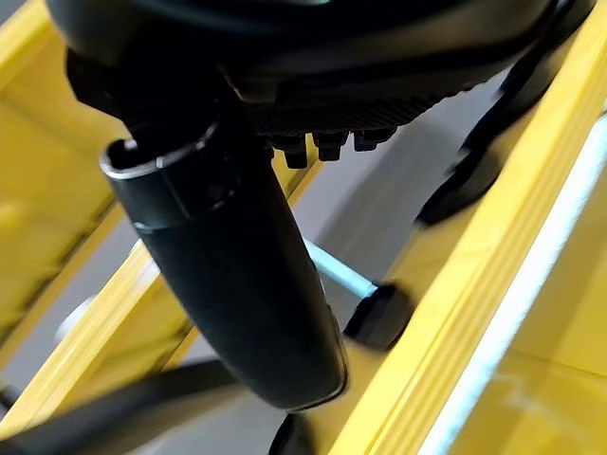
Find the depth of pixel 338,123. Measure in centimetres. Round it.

About 6 cm.

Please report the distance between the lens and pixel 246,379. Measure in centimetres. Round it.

About 7 cm.

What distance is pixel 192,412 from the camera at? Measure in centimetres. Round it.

About 19 cm.

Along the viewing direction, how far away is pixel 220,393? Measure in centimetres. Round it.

About 20 cm.

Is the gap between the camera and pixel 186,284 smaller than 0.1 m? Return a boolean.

True

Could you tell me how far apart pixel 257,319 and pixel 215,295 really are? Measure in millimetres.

About 11 mm.

